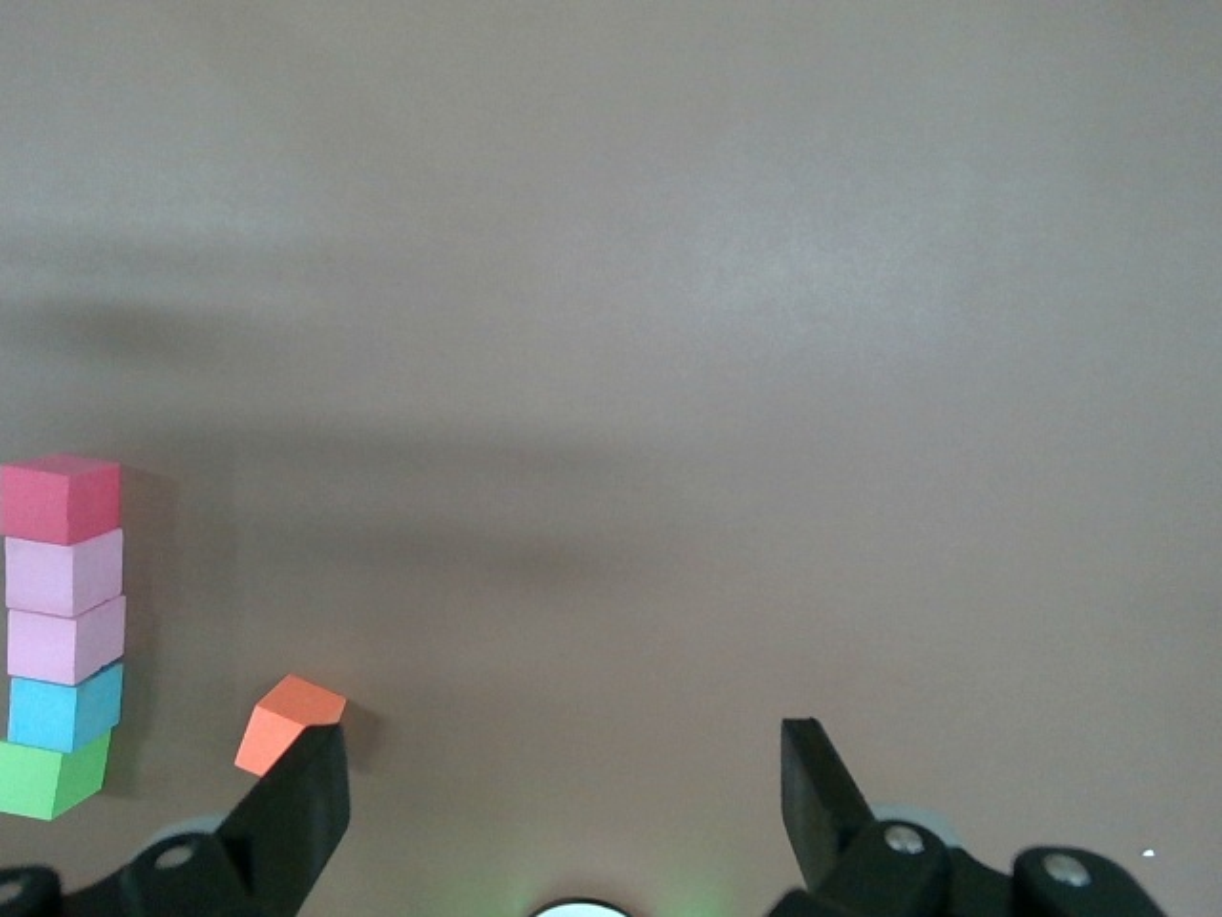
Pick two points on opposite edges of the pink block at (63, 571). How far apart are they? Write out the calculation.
Actual size ~ 6.0 cm
Opposite edges: (63, 547), (63, 616)
Size in pixels = 616 - 547 = 69 px
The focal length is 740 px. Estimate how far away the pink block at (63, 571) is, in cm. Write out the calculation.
Depth = focal length * actual size / size in pixels = 740 * 6.0 / 69 = 64.3 cm
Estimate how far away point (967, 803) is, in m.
0.660
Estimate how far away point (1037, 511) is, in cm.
61.4
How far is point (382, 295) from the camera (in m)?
0.622
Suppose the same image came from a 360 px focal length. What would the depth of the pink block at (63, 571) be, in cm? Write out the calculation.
Depth = focal length * actual size / size in pixels = 360 * 6.0 / 69 = 31.3 cm
